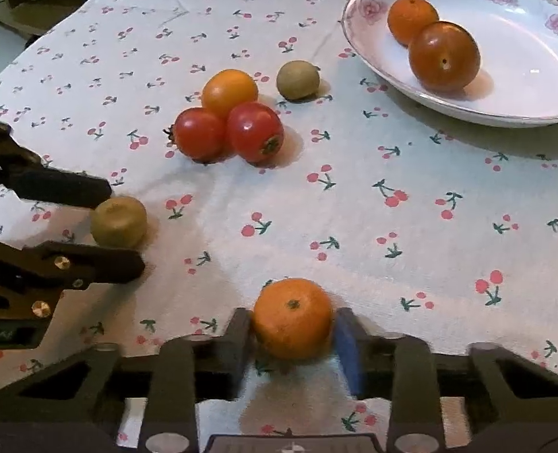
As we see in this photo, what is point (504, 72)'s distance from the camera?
9.26 inches

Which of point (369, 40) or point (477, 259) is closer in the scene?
point (477, 259)

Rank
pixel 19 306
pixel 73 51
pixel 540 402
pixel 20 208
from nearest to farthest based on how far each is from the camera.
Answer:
pixel 540 402, pixel 19 306, pixel 20 208, pixel 73 51

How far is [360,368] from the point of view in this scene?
9.6 cm

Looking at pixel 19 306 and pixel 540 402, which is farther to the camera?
pixel 19 306

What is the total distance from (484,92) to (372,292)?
148 millimetres

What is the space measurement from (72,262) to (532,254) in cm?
20.1

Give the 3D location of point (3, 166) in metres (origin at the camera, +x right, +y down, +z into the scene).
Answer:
(-0.128, -0.027, 0.167)

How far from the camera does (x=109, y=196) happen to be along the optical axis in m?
0.21

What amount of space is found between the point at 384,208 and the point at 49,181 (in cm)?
16.2

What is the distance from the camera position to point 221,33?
1.021 feet

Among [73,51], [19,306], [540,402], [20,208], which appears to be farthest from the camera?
[73,51]

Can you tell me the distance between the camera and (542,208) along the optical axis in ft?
0.60

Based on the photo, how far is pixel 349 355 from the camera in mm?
107

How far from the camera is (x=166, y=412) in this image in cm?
6.6

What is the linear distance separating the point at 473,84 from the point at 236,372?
22.3 cm

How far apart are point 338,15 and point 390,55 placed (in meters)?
0.08

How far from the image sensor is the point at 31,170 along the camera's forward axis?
0.573ft

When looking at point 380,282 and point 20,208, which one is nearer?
point 380,282

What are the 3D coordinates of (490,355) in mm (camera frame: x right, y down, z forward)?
(45, 28, 81)

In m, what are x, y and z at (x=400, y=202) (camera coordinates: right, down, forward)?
(0.059, -0.011, 0.199)

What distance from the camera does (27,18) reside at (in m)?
0.74

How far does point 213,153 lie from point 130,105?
0.09 meters
